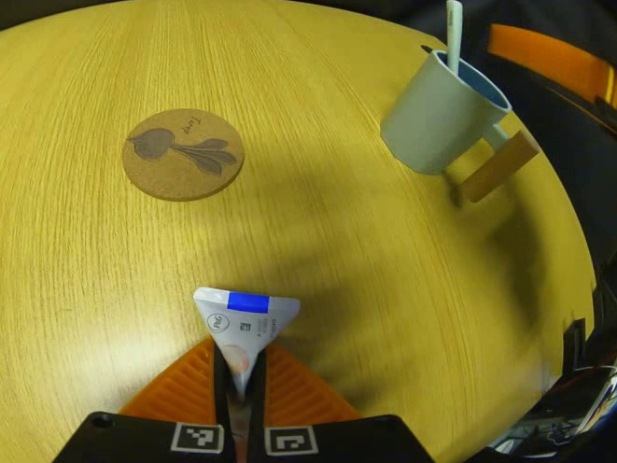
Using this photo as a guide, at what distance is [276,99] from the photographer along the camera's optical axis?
239 millimetres

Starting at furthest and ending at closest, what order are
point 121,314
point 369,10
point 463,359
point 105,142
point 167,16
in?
point 369,10, point 167,16, point 463,359, point 105,142, point 121,314

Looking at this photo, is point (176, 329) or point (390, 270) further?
point (390, 270)

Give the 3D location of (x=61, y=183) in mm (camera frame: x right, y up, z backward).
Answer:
(-158, 36, -143)

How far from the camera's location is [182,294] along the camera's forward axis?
149 mm

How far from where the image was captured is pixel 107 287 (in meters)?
0.134

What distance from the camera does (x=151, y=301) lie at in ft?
0.461

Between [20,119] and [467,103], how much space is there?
35.0cm

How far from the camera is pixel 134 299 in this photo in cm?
13.8

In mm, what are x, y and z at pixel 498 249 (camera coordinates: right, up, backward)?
(200, -22, -264)

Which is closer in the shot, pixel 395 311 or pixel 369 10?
pixel 395 311

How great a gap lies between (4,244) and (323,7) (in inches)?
24.29

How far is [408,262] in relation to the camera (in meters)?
0.213

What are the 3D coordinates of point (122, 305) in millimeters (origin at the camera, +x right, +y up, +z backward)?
(-97, -47, -133)

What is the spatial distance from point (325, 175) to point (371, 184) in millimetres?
40

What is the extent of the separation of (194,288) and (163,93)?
7.14 inches

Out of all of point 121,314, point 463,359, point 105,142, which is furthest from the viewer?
point 463,359

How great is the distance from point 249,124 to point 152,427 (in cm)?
22.3

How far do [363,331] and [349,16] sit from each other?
0.578 m

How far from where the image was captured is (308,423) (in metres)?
0.082

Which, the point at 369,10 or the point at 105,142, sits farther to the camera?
the point at 369,10

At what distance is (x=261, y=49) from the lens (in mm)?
271

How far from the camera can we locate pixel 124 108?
0.182 metres
